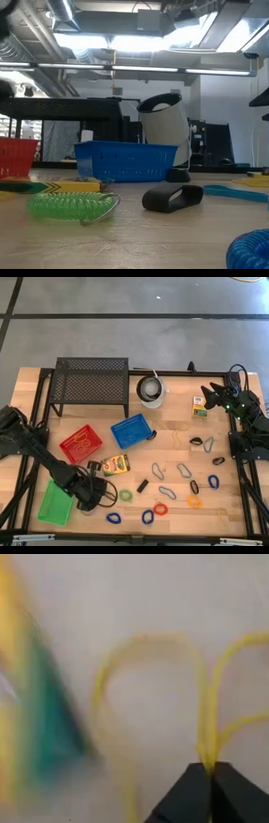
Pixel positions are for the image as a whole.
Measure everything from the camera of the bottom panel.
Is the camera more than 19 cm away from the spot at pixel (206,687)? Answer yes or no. no
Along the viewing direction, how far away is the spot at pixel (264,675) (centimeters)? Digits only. 12.5
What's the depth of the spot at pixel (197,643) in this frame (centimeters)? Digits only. 13.2
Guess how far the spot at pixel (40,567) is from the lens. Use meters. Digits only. 0.151
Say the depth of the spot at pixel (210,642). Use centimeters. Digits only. 13.1
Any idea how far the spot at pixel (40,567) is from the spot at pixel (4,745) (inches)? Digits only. 2.6
